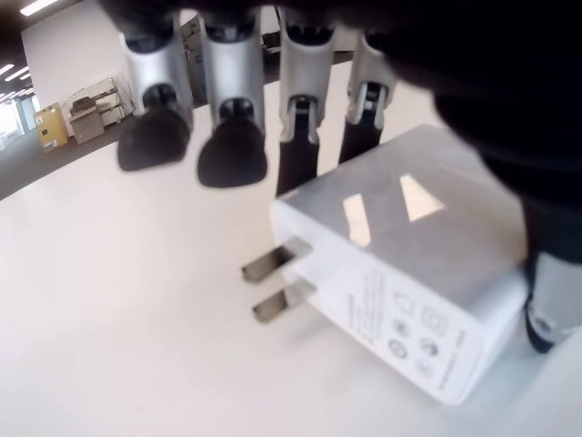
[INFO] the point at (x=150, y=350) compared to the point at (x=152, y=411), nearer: the point at (x=152, y=411)
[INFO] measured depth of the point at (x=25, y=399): 9.2 centimeters
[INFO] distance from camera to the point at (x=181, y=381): 9.5 centimeters
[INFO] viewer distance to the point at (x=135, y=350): 10.8 centimeters
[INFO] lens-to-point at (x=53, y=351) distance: 11.3 centimeters
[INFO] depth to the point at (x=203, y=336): 10.9 centimeters
